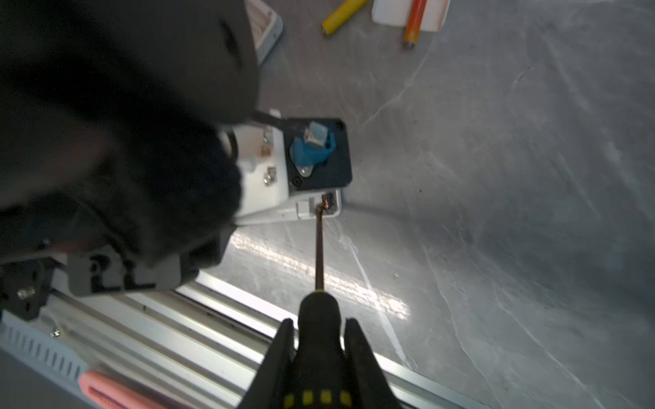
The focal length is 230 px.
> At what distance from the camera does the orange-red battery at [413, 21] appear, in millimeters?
177 mm.
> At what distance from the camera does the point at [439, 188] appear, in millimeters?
187 mm.
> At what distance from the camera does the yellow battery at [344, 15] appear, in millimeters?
187 mm.
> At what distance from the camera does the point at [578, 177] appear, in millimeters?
171 mm.
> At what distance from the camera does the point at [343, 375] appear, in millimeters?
67 mm.
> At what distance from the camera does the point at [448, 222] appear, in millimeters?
187 mm.
